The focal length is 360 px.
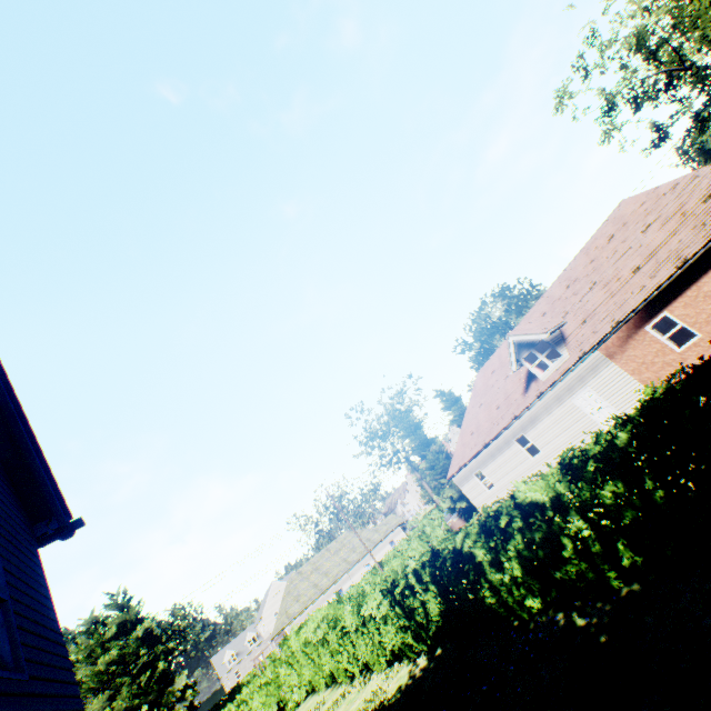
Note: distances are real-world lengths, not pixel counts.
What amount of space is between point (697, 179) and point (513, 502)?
1691 centimetres

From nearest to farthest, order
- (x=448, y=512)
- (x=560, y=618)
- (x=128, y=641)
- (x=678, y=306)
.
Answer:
(x=560, y=618)
(x=678, y=306)
(x=448, y=512)
(x=128, y=641)

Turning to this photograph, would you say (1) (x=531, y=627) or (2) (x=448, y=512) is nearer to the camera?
(1) (x=531, y=627)

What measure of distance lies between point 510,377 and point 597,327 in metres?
7.13

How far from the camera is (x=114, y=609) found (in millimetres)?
57156

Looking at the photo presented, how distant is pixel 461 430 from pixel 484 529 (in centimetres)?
2104

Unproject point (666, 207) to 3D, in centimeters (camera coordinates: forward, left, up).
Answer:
(1605, -1402, 669)

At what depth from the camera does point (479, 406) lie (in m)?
26.9

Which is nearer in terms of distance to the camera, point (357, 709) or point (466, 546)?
point (466, 546)

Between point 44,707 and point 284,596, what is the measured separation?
183 feet

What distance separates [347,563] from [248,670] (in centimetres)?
5278

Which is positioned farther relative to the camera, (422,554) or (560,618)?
(422,554)

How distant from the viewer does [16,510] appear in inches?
209

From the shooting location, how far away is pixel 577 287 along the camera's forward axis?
66.7ft

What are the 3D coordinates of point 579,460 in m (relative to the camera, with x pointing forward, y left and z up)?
(6.32, -3.98, -1.87)

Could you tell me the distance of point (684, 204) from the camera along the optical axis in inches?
595

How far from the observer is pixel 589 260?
20.1 m

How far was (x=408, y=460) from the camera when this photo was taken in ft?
195

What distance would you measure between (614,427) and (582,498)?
55.9 inches

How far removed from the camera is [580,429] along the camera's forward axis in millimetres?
19438

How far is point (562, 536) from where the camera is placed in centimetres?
685

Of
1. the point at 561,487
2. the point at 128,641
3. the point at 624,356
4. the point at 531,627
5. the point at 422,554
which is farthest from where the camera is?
the point at 128,641

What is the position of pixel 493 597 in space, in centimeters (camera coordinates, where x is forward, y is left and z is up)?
(815, -317, -554)
